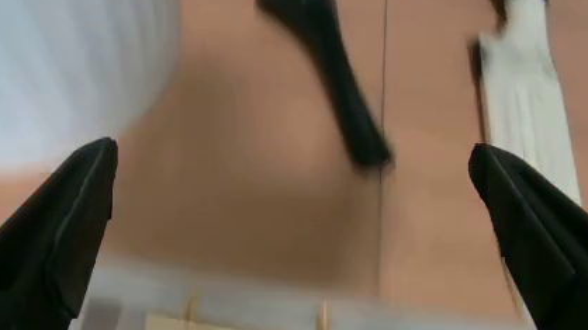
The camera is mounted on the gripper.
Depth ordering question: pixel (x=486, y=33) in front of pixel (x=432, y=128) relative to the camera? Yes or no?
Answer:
no
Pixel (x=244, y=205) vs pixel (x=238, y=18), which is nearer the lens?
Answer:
pixel (x=244, y=205)
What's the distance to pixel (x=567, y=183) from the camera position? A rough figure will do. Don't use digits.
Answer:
twenty-six centimetres
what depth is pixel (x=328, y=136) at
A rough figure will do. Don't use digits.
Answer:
twenty-five centimetres
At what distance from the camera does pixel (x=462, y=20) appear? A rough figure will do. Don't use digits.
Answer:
thirty-two centimetres
